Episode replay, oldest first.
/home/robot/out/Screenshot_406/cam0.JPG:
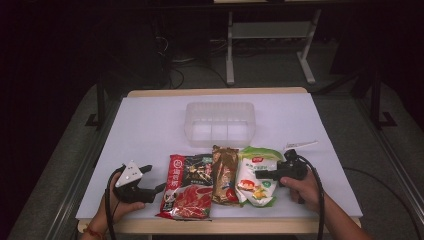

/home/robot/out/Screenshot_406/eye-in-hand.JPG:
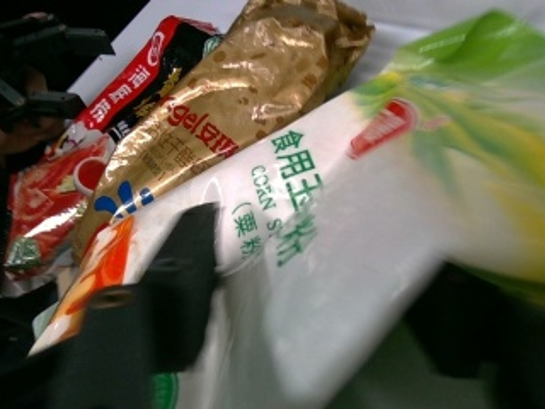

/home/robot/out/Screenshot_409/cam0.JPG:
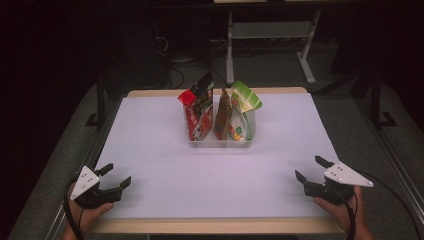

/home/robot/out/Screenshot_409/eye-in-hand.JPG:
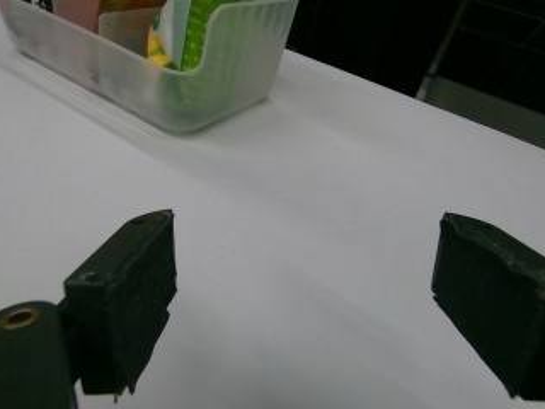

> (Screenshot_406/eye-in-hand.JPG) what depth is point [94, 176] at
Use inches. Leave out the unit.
8.8
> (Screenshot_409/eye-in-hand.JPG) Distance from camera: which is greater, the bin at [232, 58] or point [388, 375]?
bin at [232, 58]
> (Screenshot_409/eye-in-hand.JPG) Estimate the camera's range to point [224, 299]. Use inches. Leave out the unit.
6.8
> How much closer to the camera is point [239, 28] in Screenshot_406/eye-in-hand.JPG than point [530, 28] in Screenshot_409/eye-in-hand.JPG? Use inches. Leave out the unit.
46.5
